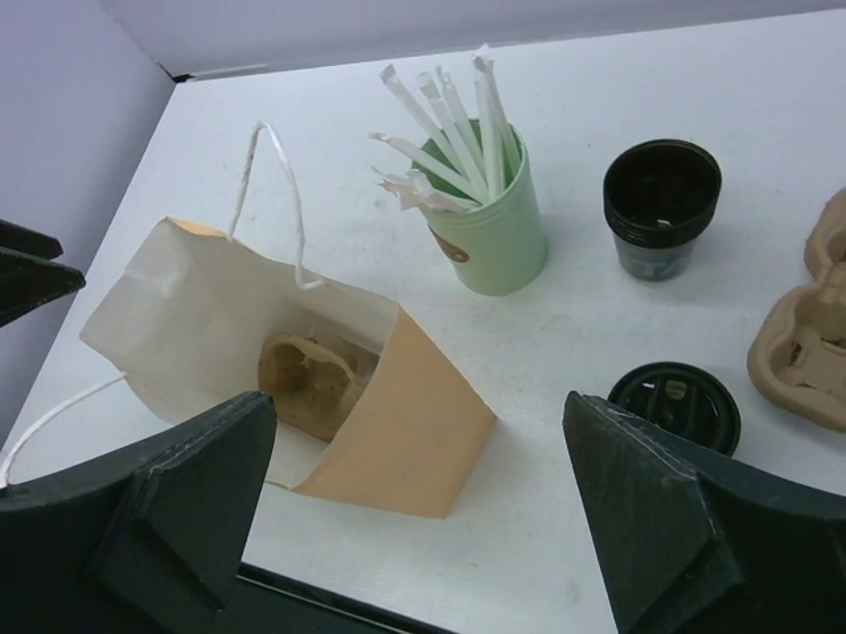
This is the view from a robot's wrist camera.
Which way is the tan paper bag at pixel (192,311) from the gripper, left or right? Left, no doubt.
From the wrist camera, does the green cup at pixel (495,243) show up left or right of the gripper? It's right for the green cup at pixel (495,243).
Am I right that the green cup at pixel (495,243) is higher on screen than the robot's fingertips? Yes.
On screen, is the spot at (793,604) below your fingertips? Yes.
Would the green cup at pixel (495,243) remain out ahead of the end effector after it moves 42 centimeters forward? no
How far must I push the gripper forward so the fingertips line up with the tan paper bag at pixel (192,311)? Around 18.1 centimeters forward.
